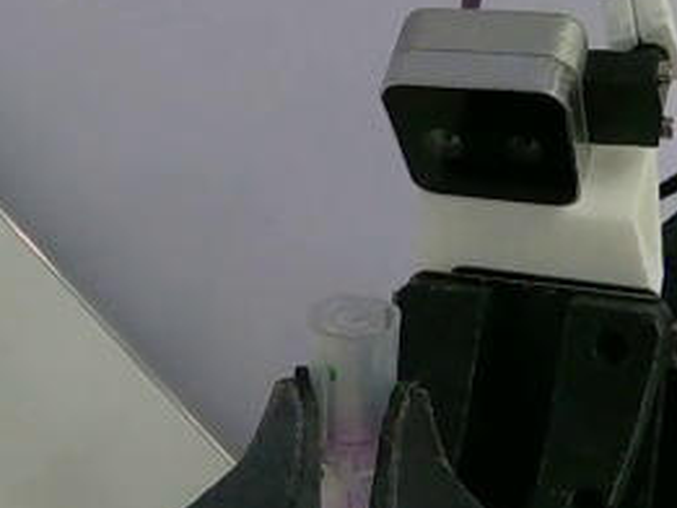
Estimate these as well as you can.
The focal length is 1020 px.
1. Who's farther from the camera here, the spot at x=304, y=19 or the spot at x=657, y=50?
(A) the spot at x=304, y=19
(B) the spot at x=657, y=50
A
2. How far is the spot at x=657, y=50 away from the spot at x=488, y=53?
(A) 14 cm
(B) 4 cm
(C) 7 cm
(D) 28 cm
B
3. Can you tell if the spot at x=488, y=53 is closer to the camera than the spot at x=296, y=198?
(A) Yes
(B) No
A
